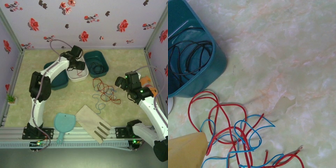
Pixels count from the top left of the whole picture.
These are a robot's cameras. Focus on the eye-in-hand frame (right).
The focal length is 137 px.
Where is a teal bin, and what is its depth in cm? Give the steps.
Location: (215, 70)
Edges: (193, 10), (193, 96)
Size in pixels = 96 - 10 = 86 px
True size ≈ 19.4 cm
Depth = focal length · true size / size in pixels = 137 · 19.4 / 86 = 30.9 cm
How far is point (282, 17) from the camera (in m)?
0.32
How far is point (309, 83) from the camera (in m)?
0.27
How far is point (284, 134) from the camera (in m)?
0.25
